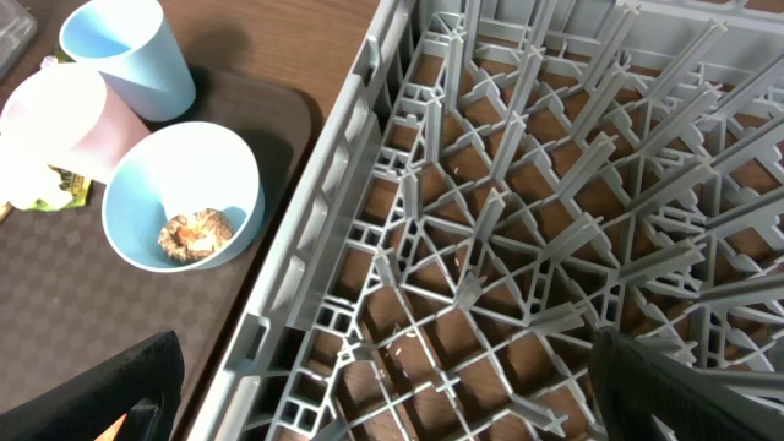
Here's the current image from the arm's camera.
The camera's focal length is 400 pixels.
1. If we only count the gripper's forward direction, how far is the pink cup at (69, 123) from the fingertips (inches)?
8.2 inches.
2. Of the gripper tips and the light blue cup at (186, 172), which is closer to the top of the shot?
The light blue cup at (186, 172).
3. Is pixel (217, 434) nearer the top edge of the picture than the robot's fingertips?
No.
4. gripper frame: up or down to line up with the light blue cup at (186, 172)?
Down.
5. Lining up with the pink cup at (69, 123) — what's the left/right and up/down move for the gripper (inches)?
Left 8.9 inches; up 0.7 inches.
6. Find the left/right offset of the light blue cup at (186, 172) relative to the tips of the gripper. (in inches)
Left 6.7 inches.
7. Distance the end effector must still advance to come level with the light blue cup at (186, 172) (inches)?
9.6 inches.
